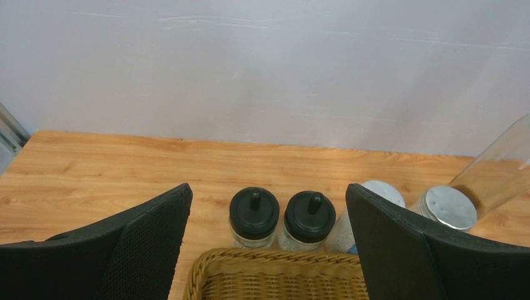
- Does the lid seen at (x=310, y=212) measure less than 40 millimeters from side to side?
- No
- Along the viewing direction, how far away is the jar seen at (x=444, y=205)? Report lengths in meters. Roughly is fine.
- Approximately 0.30 meters
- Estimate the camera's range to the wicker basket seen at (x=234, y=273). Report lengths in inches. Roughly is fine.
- Approximately 15 inches
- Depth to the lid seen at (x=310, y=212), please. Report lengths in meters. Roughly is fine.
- Approximately 0.32 meters
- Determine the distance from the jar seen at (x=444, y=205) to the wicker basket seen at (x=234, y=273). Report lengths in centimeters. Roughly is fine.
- Approximately 28 centimeters
